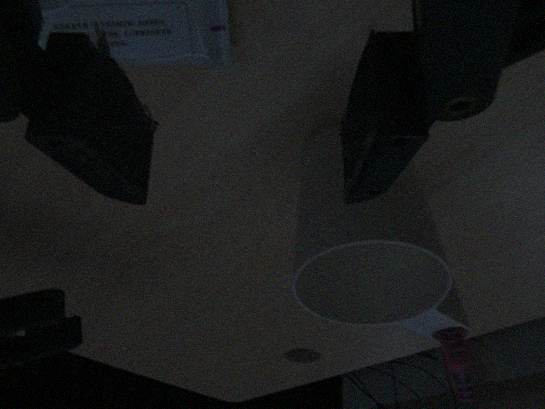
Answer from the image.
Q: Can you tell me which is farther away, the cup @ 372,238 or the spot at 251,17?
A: The spot at 251,17.
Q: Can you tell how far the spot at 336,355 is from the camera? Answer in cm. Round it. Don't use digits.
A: Forty-eight centimetres.
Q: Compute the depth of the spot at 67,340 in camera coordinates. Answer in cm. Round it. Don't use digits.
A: Twenty-nine centimetres.
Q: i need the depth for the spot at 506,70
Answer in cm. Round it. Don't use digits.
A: Nineteen centimetres.
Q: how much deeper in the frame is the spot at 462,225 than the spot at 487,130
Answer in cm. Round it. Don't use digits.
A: Six centimetres.
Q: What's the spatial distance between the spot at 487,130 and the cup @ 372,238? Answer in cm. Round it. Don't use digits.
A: Thirteen centimetres.
